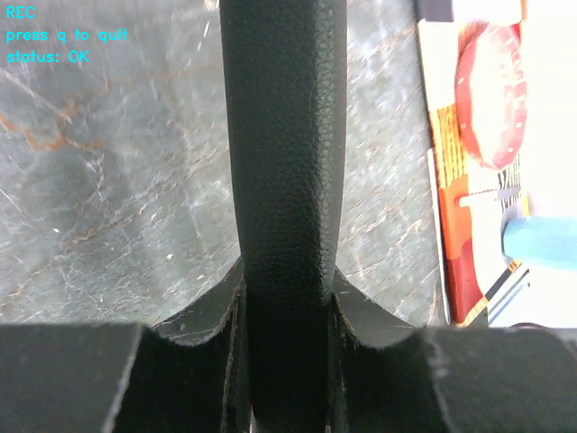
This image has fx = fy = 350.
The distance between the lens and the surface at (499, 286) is 0.560 m.
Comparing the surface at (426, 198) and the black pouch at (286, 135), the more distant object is the surface at (426, 198).
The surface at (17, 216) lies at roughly 0.172 m from the camera.
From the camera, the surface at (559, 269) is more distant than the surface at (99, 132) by 0.321 m.
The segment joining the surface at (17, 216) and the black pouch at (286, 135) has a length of 0.162 m.
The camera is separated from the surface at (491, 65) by 0.453 m.
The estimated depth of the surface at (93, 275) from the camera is 0.195 m.
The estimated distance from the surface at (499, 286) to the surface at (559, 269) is 0.084 m.
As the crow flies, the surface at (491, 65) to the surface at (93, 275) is 0.505 m.
